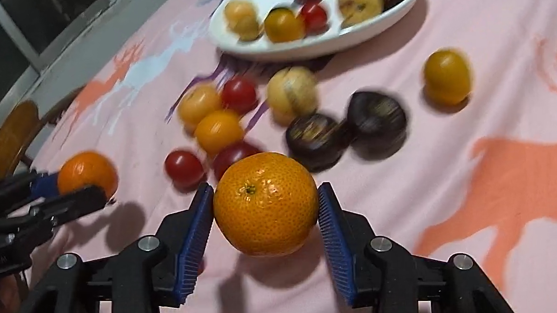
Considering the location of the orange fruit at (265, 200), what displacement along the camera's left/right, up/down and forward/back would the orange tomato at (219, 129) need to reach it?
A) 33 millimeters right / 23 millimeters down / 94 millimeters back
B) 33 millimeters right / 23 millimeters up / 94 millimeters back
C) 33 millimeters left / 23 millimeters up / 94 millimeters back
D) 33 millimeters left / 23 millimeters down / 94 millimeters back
A
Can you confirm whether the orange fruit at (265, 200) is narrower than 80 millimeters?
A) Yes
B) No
A
